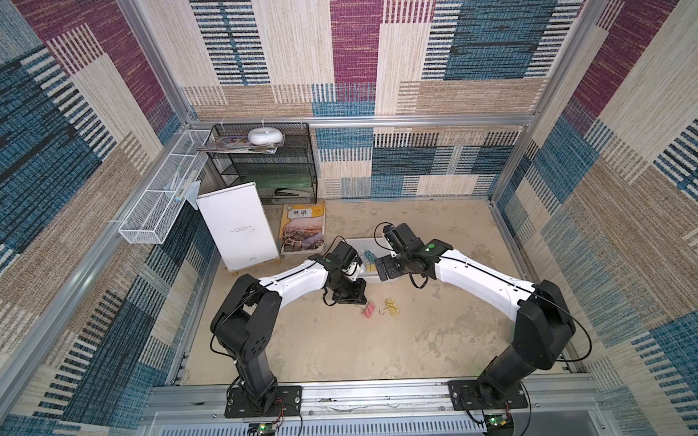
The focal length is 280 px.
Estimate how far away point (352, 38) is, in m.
0.773
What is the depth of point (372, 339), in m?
0.863
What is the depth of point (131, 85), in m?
0.720
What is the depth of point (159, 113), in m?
0.828
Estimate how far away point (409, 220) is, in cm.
115.1
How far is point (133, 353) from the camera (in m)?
0.713
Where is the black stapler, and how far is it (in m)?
(281, 191), 1.124 m
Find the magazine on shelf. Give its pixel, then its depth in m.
(241, 144), 0.917 m
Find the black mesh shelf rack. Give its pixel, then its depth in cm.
(286, 176), 111.5 cm
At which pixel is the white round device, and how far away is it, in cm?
(265, 136), 87.7 cm
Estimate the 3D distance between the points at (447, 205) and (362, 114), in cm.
54.1
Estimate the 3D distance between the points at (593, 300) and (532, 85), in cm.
67.9
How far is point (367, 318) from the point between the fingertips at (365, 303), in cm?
5.0
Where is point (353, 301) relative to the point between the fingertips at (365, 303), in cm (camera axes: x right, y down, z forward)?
-3.6, -2.6, -7.3
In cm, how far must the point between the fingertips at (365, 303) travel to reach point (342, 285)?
15.1
